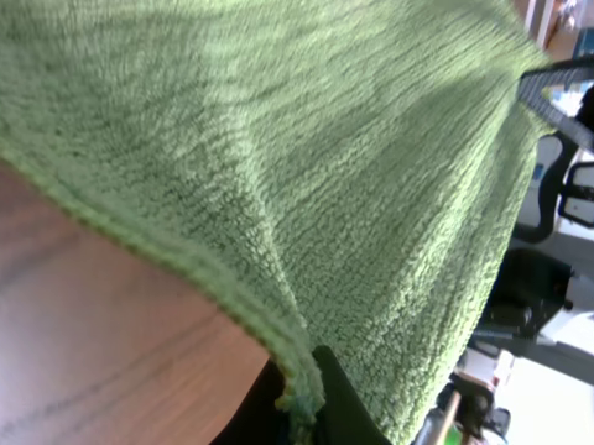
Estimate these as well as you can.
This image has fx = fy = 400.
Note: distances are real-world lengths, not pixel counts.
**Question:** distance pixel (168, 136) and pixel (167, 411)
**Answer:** ~0.151m

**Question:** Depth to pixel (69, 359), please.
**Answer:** ~0.156m

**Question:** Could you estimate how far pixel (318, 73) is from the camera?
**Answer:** ~0.194m

